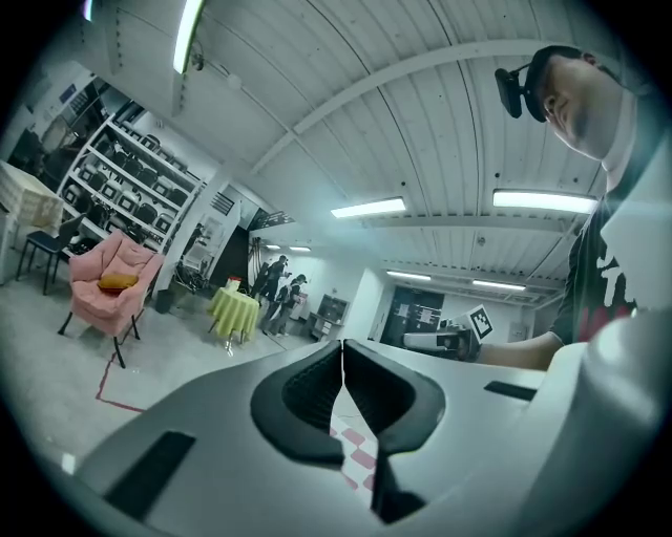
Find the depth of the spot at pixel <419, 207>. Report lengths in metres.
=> I'd estimate 2.158 metres.
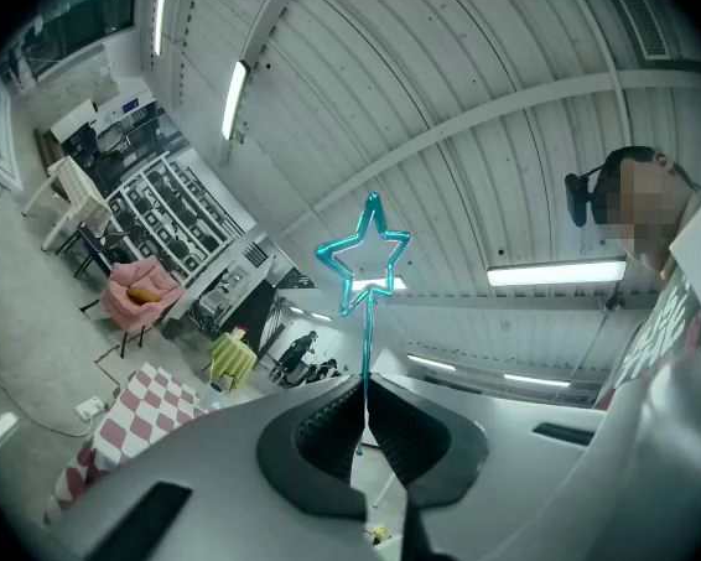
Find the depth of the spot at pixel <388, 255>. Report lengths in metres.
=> I'd estimate 2.597 metres.
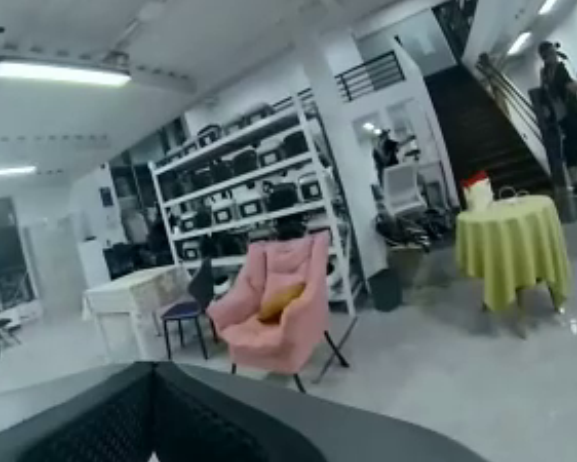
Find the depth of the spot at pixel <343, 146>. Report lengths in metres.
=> I'd estimate 3.050 metres.
